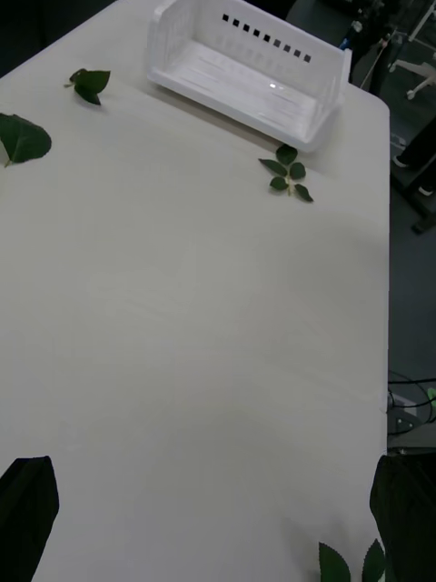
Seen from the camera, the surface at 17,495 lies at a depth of 9 cm.
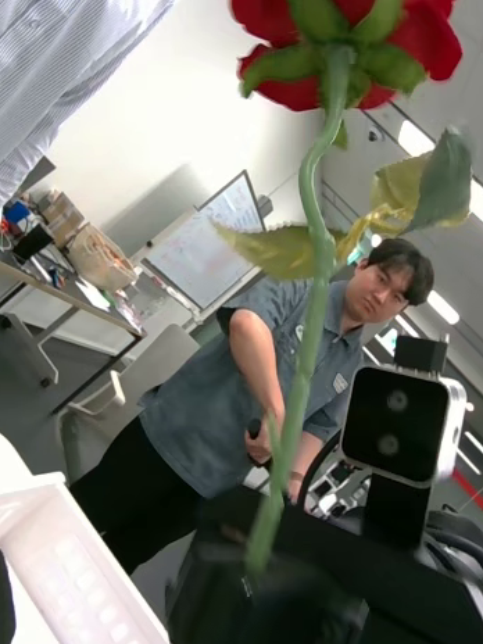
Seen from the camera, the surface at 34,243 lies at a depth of 204 cm.
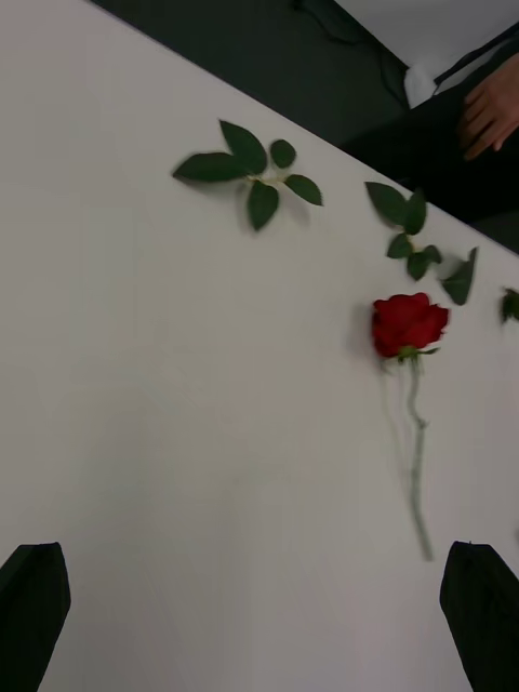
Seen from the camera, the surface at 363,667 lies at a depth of 41 cm.
